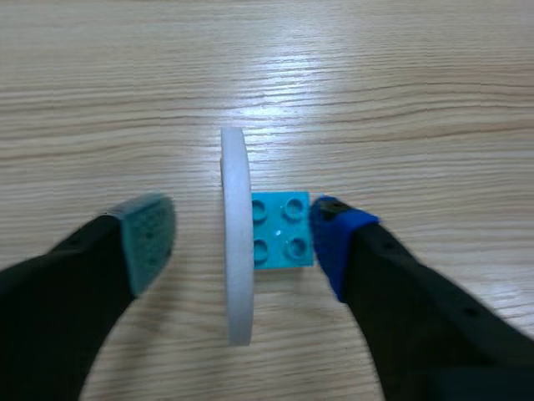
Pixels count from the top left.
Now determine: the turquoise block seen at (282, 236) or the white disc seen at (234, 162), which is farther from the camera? The turquoise block
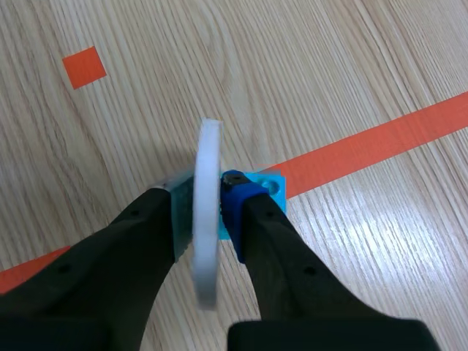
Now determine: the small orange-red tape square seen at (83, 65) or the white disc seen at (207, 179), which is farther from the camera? The small orange-red tape square
